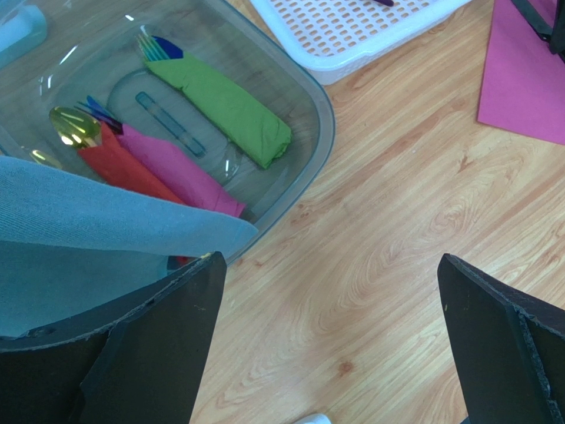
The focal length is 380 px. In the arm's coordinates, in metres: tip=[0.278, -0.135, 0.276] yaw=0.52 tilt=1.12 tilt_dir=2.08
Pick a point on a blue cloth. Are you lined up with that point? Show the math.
Blue cloth: pixel (65, 240)
Where the gripper would land, going straight down: (331, 294)
Gap right in the picture ≈ -0.102 m
Gap up in the picture ≈ 0.008 m
Picture right, in the arm's axes = (cos(yaw), sin(yaw)) = (cos(0.52), sin(0.52)) = (0.868, 0.497)
Picture up, in the arm's axes = (-sin(yaw), cos(yaw)) = (-0.497, 0.868)
Move = gap right × picture right + gap up × picture up = -0.102 × (0.868, 0.497) + 0.008 × (-0.497, 0.868) = (-0.093, -0.044) m
Target = tip + move = (0.278, -0.135) + (-0.093, -0.044) = (0.185, -0.179) m
Distance to move = √((-0.093)² + (-0.044)²) = 0.103 m
Lined up (within 0.02 m)? 0.103 ≥ 0.02, so no
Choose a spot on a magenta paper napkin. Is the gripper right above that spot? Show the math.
Magenta paper napkin: pixel (538, 103)
Where the gripper would land, going straight down: (331, 294)
Gap right in the picture ≈ 0.250 m
Gap up in the picture ≈ 0.227 m
Picture right, in the arm's axes = (cos(yaw), sin(yaw)) = (cos(0.52), sin(0.52)) = (0.868, 0.497)
Picture up, in the arm's axes = (-sin(yaw), cos(yaw)) = (-0.497, 0.868)
Move = gap right × picture right + gap up × picture up = 0.250 × (0.868, 0.497) + 0.227 × (-0.497, 0.868) = (0.104, 0.321) m
Target = tip + move = (0.278, -0.135) + (0.104, 0.321) = (0.382, 0.186) m
Distance to move = √(0.104² + 0.321²) = 0.337 m
Lined up (within 0.02 m)? 0.337 ≥ 0.02, so no
